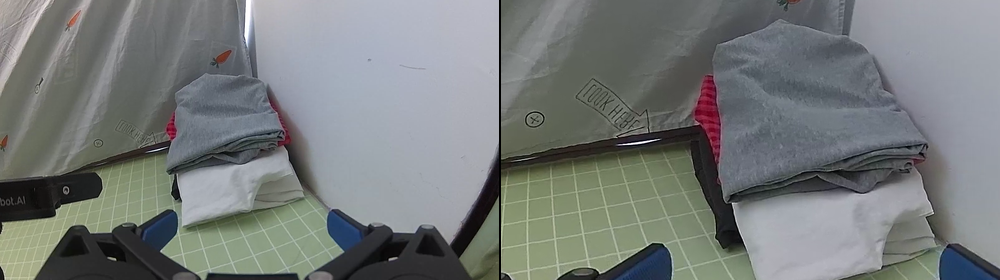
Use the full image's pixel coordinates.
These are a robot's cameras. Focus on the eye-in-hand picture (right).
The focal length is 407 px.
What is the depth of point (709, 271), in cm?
43.5
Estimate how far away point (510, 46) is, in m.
0.43
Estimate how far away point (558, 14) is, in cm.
43.6
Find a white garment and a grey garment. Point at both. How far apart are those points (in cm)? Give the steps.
White garment: at (822, 235), depth ≈ 42.4 cm
Grey garment: at (807, 109), depth ≈ 48.2 cm
Difference in the image plane ≈ 13.9 cm
Depth difference = 48.2 - 42.4 = 5.8 cm
Straight-line distance = sqrt(difference in the image plane^2 + depth difference^2) = sqrt(13.9^2 + 5.8^2) = 15.1 cm
